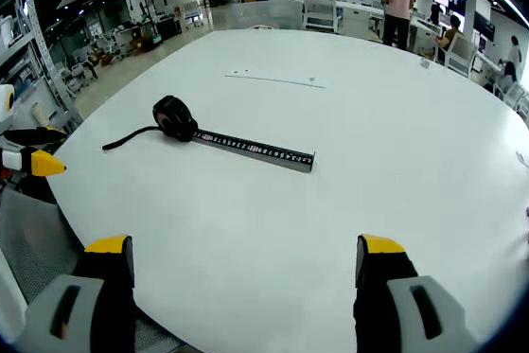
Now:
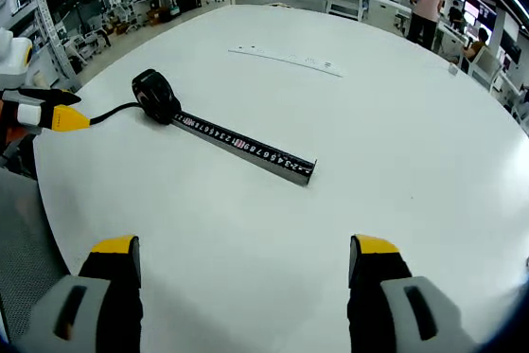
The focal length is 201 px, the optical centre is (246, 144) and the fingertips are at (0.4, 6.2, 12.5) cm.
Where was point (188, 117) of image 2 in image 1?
[207, 134]
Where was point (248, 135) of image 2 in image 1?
[259, 141]
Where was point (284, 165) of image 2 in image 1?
[291, 159]
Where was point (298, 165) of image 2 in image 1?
[302, 157]
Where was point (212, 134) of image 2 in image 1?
[229, 145]
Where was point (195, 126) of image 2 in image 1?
[214, 140]
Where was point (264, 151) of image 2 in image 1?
[274, 152]
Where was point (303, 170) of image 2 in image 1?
[306, 161]
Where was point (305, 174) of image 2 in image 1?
[308, 163]
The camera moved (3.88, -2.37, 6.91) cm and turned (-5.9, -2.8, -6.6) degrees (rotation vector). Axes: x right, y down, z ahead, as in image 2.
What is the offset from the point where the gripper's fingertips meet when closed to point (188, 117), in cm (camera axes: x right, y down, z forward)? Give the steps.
In image 1: (207, 134)
Lens distortion: small
Without the rotation = (207, 134) rotated by (5.9, 2.8, 6.6) degrees = (219, 109)
Disparity in x = 219 - 188 = 31 px
Pixels from centre = 219 - 246 = -27 px
Depth = (focal length * move right - pixels from centre * move ahead) / disparity = (201 * 3.88 - (-27) * 6.91) / 31 = (779.88 - (-186.57)) / 31 = 966.45 / 31 = 31.2 cm
Right of the camera ≈ -9.3 cm
Down from the camera ≈ -4.3 cm
From the fingertips = (right, down, depth) - fingertips = (-9.3, -4.3, 31.2) - (0.4, 6.2, 12.5) = (-9.7, -10.5, 18.7) cm
Is that point where the fingertips would close? no
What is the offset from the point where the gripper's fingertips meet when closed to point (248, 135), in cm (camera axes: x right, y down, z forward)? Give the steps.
In image 1: (259, 141)
Lens distortion: small
Without the rotation = (259, 141) rotated by (5.9, 2.8, 6.6) degrees = (270, 122)
Disparity in x = 270 - 248 = 22 px
Pixels from centre = 270 - 246 = 24 px
Depth = (focal length * move right - pixels from centre * move ahead) / disparity = (201 * 3.88 - 24 * 6.91) / 22 = (779.88 - 165.84) / 22 = 614.04 / 22 = 27.9 cm
Right of the camera = (x - centre x) * depth / focal length = (248 - 246) * 27.9 / 201 = 0.3 cm
Down from the camera = (y - centre y) * depth / focal length = (135 - 144) * 27.9 / 201 = -1.2 cm
From the fingertips = (right, down, depth) - fingertips = (0.3, -1.2, 27.9) - (0.4, 6.2, 12.5) = (-0.1, -7.4, 15.4) cm
Is that point where the fingertips would close? no
